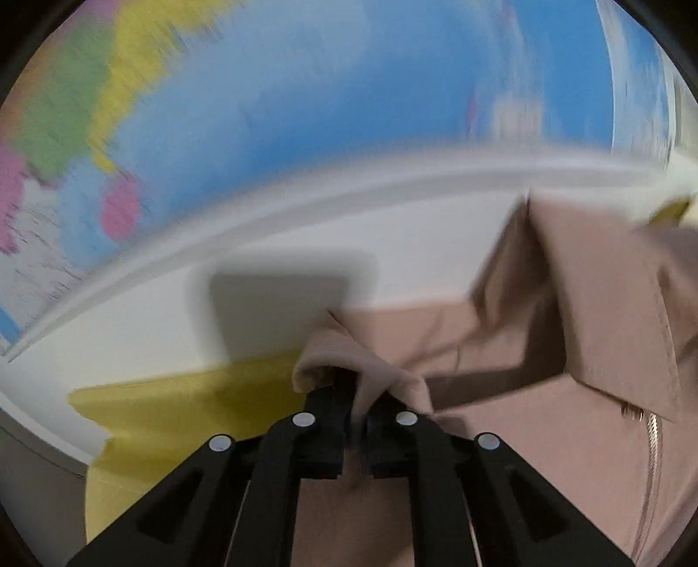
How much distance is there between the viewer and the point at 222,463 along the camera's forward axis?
61mm

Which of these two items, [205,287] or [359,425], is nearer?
[359,425]

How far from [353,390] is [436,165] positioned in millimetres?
104

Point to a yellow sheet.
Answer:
[183, 405]

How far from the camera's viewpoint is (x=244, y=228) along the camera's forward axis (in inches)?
4.53

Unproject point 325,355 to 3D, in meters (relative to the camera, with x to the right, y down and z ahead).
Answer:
(-0.009, 0.019, 0.097)

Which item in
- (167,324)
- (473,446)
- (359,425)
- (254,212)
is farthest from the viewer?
(167,324)

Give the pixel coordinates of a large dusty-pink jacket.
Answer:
(546, 393)

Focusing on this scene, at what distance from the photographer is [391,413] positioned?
0.286ft

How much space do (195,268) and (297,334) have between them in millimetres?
75

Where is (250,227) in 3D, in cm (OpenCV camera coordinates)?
(-4.6, -3.4, 11.5)

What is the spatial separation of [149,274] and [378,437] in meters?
0.139

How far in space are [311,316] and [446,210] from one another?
97 millimetres

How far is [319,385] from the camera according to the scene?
104 mm

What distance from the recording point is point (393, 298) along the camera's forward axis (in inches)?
6.41

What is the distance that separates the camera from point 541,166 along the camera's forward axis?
11.1cm

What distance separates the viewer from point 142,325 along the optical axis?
140 mm

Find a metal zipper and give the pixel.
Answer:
(653,439)

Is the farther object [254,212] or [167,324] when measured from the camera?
[167,324]

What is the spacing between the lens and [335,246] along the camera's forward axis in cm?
13.2
